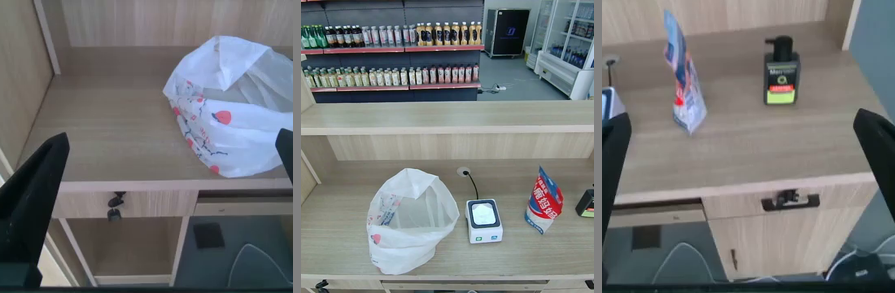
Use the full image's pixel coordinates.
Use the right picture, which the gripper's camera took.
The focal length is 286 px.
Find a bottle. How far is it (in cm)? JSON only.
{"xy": [781, 73], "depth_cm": 52.2}
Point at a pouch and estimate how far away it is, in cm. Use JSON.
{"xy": [685, 79], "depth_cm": 46.9}
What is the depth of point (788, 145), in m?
0.515
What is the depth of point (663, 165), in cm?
50.5
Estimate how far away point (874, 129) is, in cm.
10.7
